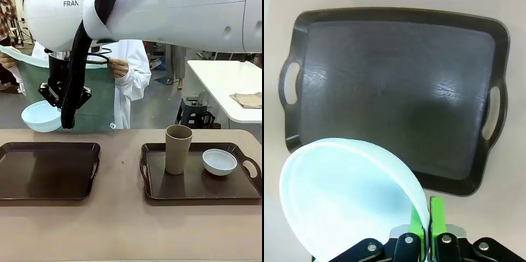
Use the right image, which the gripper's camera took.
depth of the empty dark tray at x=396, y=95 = 16 inches
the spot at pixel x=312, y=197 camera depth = 7 inches
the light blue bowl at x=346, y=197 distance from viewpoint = 7 inches
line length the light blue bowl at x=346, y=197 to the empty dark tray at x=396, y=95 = 10 inches
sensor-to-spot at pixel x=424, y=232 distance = 5 inches
